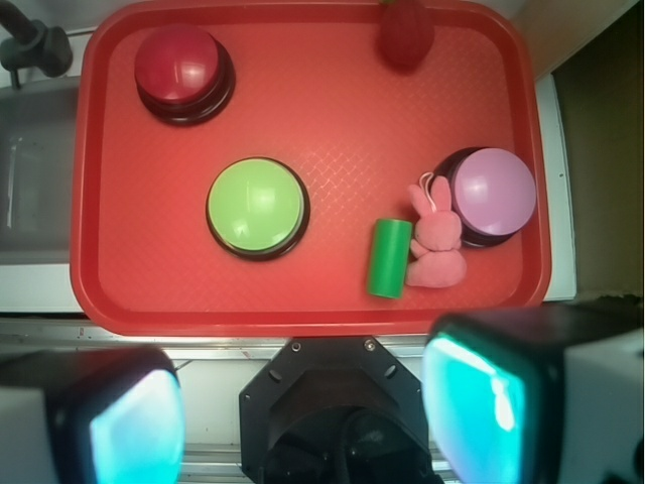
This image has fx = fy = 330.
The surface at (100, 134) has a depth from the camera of 0.29 m.
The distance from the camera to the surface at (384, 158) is 0.29 m.
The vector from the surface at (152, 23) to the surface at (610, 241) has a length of 0.45 m.
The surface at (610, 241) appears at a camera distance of 0.26 m.
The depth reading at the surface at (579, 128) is 0.29 m.
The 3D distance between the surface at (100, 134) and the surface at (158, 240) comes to 0.11 m.
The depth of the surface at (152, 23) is 0.29 m.
